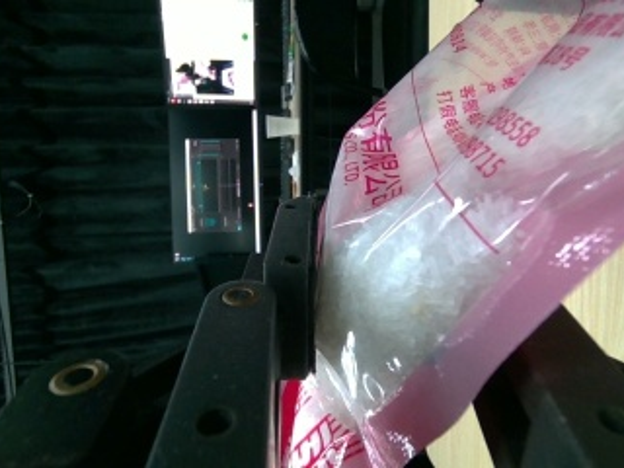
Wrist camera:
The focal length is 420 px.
* **nearer of the point at (75, 194) and the point at (314, 28):** The point at (314, 28)
* **the point at (272, 192) camera depth:** 1.82 m
* **distance camera to the point at (135, 348):** 2.23 m
* **the point at (0, 283) distance from lens:** 2.17 m
* **depth reading for the point at (472, 291):** 0.06 m
* **the point at (145, 408) depth:** 0.07 m
* **3D dist the point at (0, 283) to the point at (135, 348):** 0.72 m
* **point-to-point distance the point at (314, 28)–the point at (145, 408):** 1.22 m
